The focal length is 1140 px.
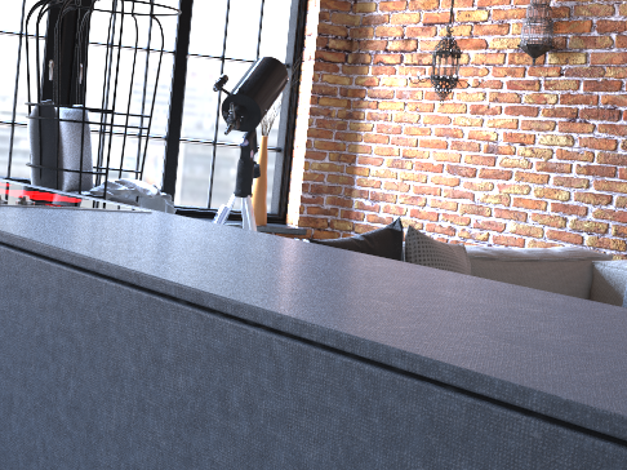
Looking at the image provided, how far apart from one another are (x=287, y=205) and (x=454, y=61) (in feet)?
5.40

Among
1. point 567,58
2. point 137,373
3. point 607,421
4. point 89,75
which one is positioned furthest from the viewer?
point 89,75

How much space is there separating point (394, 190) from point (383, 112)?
0.46 metres

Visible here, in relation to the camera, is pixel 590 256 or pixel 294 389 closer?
pixel 294 389

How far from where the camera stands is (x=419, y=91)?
6.46m

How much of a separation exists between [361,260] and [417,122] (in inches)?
184

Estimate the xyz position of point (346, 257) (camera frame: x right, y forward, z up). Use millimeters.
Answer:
(53, 1893, -36)

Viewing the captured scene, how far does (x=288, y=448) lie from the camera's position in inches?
46.4

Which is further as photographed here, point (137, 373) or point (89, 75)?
point (89, 75)

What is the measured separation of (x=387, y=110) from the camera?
21.9ft

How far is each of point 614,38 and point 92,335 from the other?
4.46 meters

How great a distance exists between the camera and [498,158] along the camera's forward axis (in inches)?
237

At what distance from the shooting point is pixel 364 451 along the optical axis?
1090 millimetres

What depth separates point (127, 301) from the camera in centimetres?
144

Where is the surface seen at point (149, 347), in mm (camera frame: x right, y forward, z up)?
(-201, 1393, -138)

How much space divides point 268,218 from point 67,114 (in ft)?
7.17

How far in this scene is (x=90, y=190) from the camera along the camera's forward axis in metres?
4.91

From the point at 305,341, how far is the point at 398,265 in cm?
69

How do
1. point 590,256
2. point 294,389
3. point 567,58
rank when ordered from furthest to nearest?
point 567,58 > point 590,256 > point 294,389

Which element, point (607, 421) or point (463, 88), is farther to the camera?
point (463, 88)

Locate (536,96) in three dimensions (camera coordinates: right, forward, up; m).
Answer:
(1.11, 5.83, 0.70)

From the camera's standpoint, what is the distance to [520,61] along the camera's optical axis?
19.4 feet

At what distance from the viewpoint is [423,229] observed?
6.42 m
